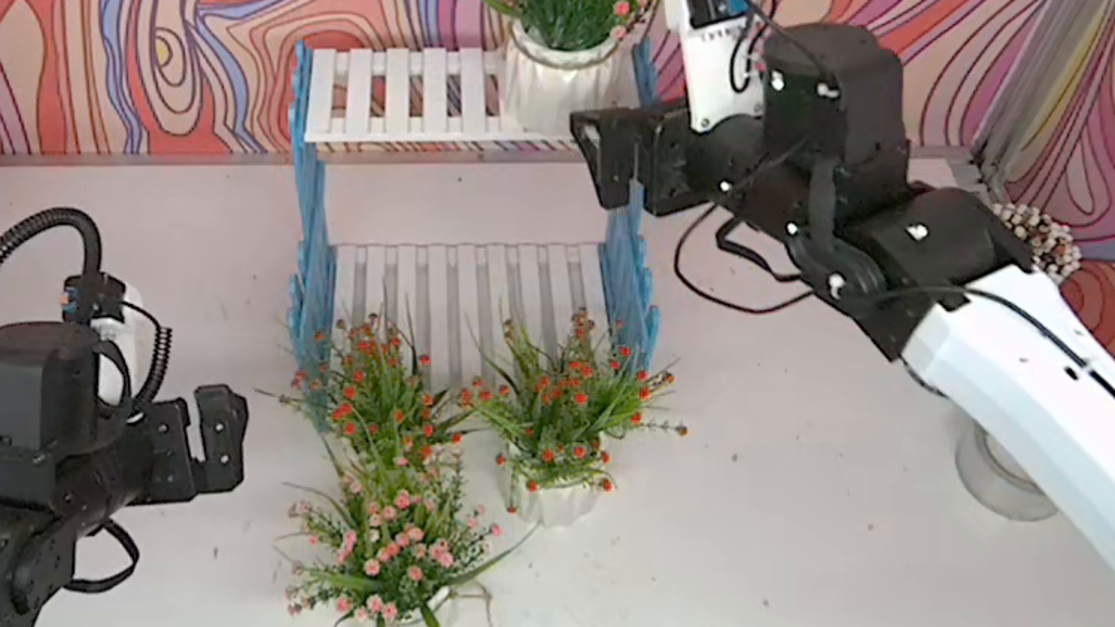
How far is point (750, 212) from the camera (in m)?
0.627
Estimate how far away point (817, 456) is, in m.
1.000
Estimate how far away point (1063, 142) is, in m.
1.146
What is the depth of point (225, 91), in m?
1.194
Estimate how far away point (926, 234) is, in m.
0.542
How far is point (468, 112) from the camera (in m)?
0.883
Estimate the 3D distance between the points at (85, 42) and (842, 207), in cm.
83.3
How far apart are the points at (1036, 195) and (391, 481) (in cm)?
83.0
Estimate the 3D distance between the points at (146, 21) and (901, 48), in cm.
79.5
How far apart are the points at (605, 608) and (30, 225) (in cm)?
57.8
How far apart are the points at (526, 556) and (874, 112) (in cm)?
51.7
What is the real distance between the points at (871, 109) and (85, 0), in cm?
82.4
